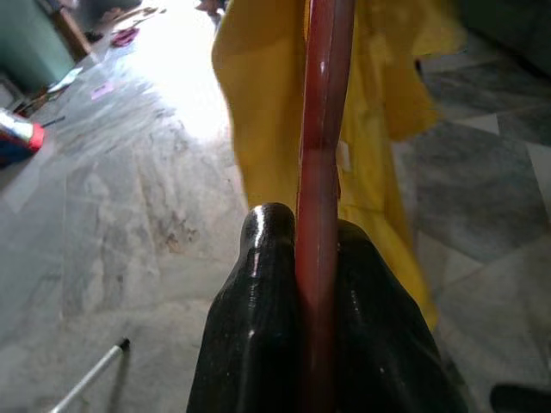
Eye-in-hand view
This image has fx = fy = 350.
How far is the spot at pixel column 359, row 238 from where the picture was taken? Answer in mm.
75
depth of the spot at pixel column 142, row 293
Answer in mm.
987
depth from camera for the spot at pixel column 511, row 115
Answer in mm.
1130
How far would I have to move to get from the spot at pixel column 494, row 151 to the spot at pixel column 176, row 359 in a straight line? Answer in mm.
1075
